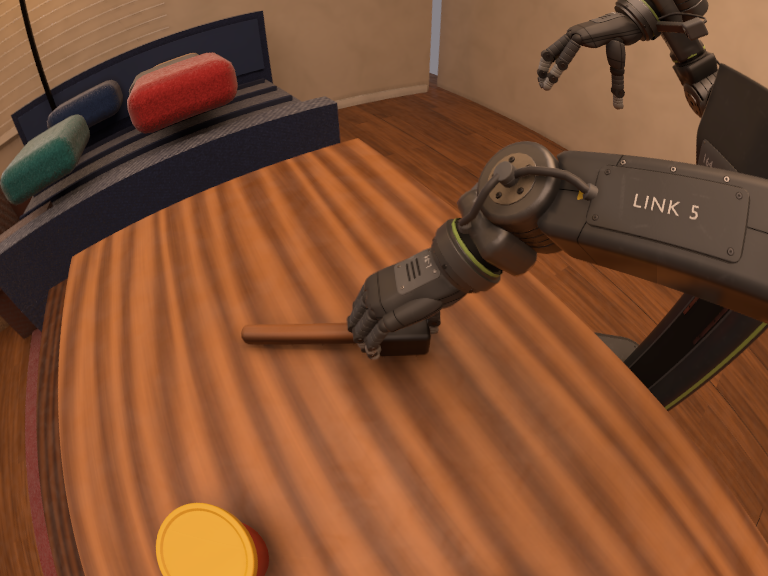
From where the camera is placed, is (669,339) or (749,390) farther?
(749,390)

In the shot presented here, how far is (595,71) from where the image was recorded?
187.4 cm

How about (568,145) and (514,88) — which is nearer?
(568,145)

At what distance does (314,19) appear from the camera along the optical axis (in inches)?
87.49

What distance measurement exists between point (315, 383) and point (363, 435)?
0.261ft

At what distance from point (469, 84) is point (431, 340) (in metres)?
3.467

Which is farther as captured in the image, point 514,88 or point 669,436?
point 514,88

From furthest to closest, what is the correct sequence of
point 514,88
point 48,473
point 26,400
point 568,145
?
point 514,88
point 568,145
point 26,400
point 48,473

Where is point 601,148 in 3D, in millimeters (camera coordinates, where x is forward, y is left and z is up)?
(2171, -1677, 1076)

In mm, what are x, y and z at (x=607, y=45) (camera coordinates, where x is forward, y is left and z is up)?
(269, -254, 275)

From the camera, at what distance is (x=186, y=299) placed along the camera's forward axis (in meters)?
0.445

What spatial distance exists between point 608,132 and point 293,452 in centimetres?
281.6

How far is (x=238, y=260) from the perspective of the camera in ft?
1.622

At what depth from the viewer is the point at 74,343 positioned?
387 mm

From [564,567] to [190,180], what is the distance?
1.627 m

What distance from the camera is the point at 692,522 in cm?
22.0

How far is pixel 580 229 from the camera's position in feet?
0.587

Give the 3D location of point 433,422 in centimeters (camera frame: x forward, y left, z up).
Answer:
(33.7, -5.1, -13.8)

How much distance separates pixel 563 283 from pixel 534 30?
7.171ft

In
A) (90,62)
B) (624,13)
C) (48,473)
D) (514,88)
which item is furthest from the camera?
(514,88)

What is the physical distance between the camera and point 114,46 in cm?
150.6

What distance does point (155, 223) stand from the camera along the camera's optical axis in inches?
22.40

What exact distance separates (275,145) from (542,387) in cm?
145.2
